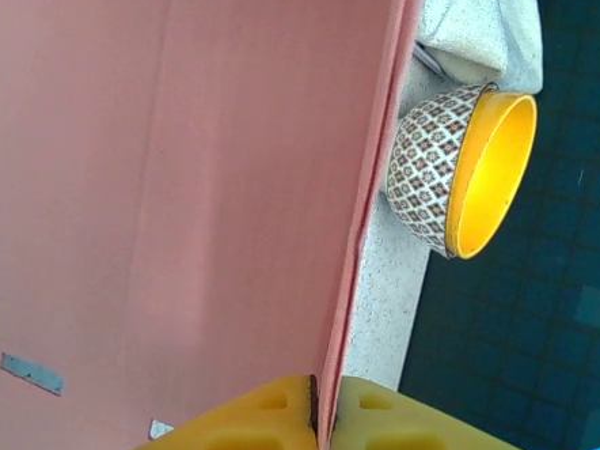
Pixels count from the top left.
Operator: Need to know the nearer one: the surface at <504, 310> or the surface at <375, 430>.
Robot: The surface at <375, 430>
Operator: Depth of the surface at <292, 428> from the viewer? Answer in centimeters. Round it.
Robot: 7 cm
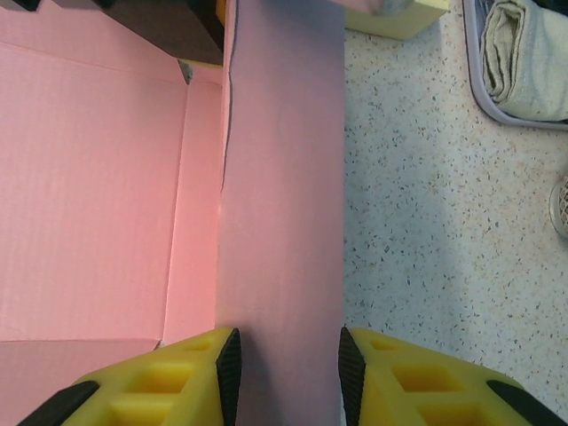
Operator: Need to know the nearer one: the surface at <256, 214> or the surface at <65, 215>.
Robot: The surface at <256, 214>
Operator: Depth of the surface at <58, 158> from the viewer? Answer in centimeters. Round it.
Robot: 16 cm
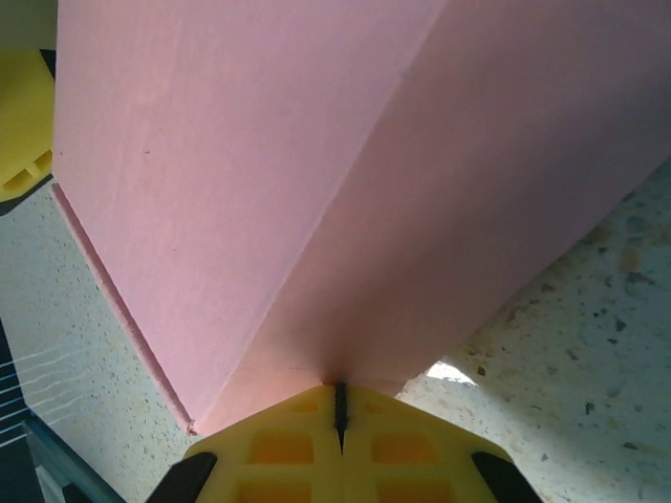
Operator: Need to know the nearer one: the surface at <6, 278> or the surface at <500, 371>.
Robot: The surface at <500, 371>
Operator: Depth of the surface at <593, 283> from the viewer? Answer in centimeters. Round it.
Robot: 8 cm
